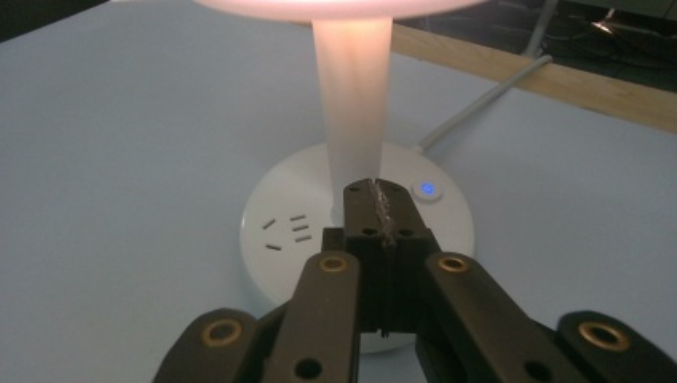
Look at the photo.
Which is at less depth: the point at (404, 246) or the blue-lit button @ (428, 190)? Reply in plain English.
Closer: the point at (404, 246)

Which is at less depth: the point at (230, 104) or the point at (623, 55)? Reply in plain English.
Closer: the point at (230, 104)

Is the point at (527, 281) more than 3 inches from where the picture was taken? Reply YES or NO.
YES

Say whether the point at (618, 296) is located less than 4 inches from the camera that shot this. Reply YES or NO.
NO

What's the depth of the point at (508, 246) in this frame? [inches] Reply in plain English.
Somewhere near 7.6 inches.

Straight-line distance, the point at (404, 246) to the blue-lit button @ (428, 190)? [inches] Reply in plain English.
~4.3 inches

